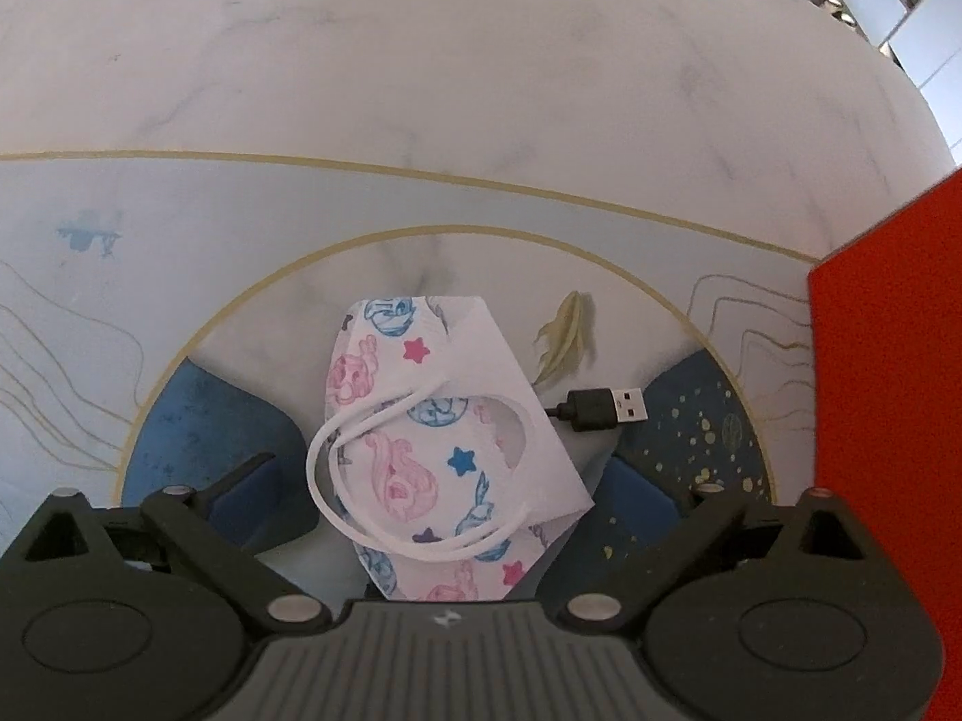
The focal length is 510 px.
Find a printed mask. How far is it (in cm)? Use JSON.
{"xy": [443, 454], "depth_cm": 13.5}
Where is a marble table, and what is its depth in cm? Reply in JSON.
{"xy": [381, 32], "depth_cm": 21.1}
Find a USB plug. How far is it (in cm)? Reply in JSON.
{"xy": [607, 410], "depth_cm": 16.4}
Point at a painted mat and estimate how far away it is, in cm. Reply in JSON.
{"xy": [28, 317], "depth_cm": 15.8}
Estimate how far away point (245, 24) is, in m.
0.208
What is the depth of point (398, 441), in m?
0.135
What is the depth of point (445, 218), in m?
0.185
